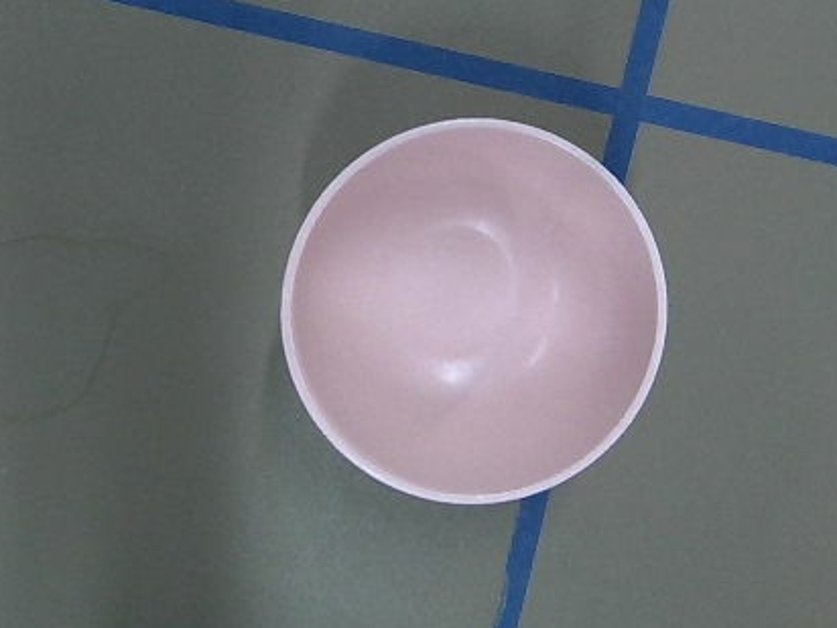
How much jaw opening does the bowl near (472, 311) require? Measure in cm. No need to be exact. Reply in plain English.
A grasp on the bowl near (472, 311) requires a jaw opening of about 12 cm.
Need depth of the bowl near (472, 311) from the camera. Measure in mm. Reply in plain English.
Along the camera's viewing axis, the bowl near (472, 311) is 349 mm out.
